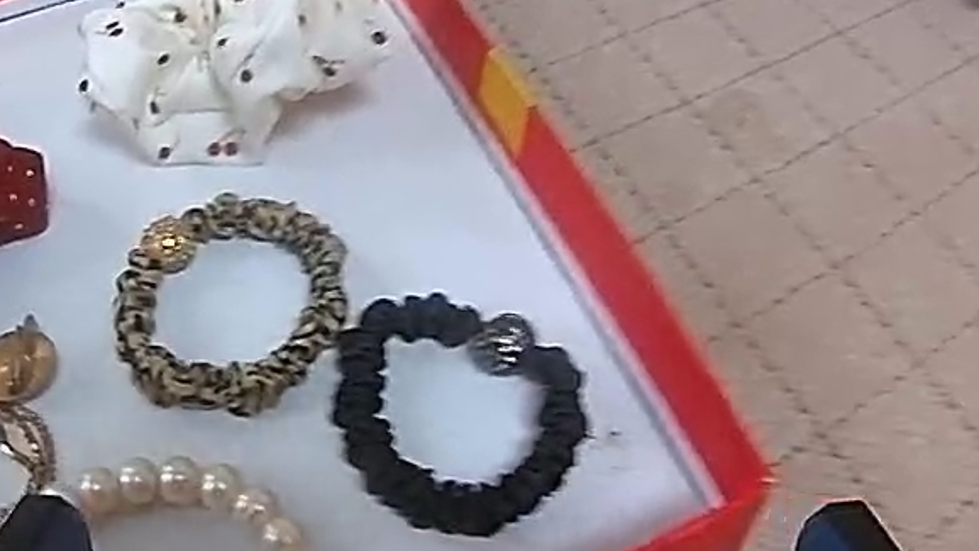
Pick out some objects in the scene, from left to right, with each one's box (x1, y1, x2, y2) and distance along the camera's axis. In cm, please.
- leopard print hair tie: [113, 193, 349, 417]; 24.6 cm
- black hair tie: [332, 293, 589, 537]; 22.5 cm

